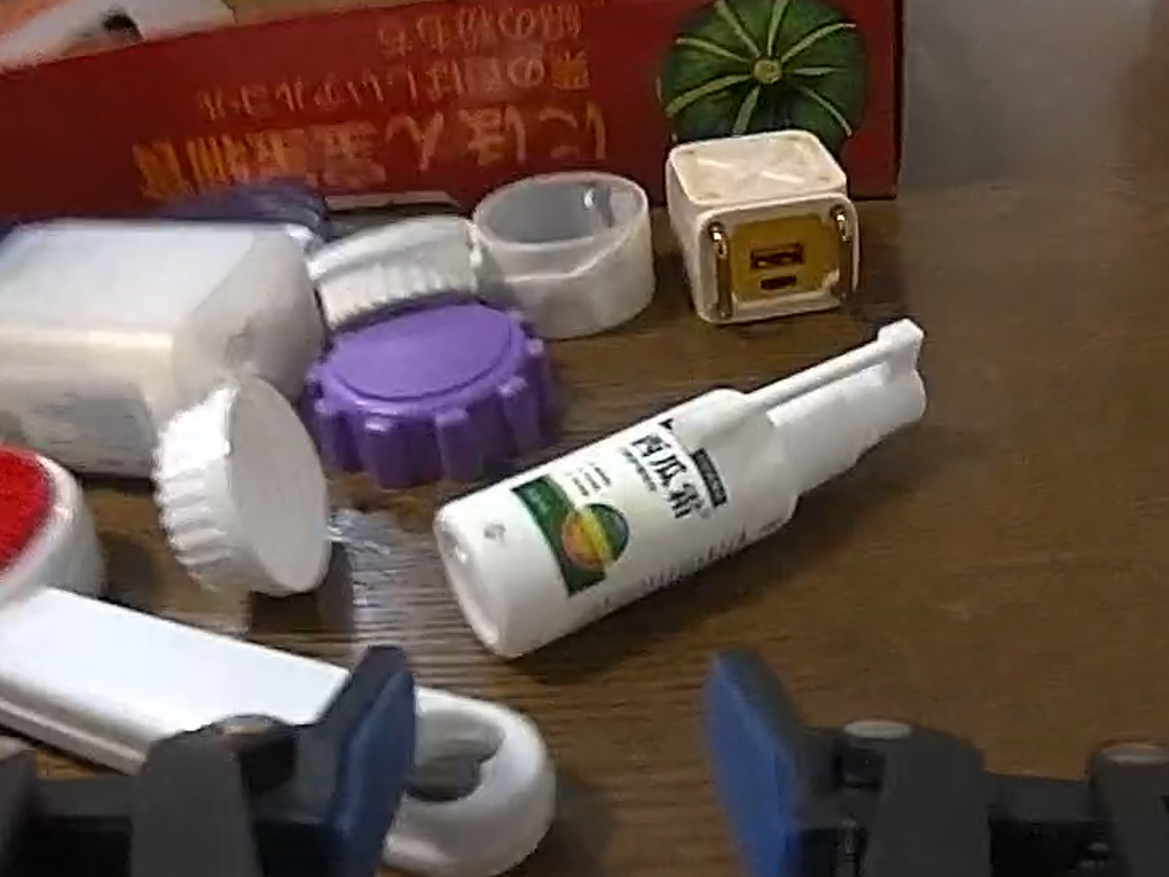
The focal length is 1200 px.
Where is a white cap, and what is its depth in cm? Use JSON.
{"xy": [243, 492], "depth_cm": 20.4}
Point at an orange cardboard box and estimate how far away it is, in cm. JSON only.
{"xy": [466, 34], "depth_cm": 32.2}
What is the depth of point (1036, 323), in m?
0.270
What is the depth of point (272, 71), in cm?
33.6
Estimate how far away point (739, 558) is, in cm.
21.8
